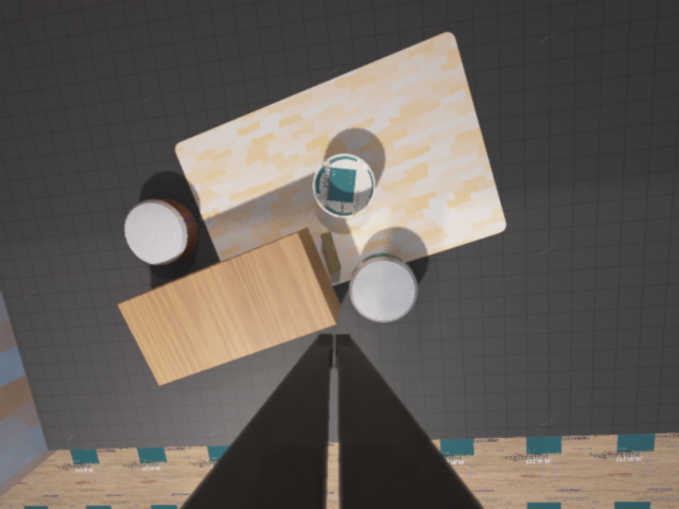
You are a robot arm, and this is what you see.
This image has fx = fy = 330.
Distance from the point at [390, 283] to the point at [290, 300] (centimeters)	12
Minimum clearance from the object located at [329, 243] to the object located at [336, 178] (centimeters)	2
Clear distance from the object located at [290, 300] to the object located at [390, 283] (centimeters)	2
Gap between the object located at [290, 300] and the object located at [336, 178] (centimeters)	3
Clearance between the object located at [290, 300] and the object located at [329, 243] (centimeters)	1
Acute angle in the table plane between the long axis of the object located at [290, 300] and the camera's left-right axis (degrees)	22
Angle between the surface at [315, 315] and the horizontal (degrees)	0
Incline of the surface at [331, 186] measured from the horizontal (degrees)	0
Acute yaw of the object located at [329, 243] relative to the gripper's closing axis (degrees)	73
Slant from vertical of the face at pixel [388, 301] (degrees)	90
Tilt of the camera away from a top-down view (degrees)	12
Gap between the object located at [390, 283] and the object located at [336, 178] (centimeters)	6
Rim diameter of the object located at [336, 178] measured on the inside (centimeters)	7
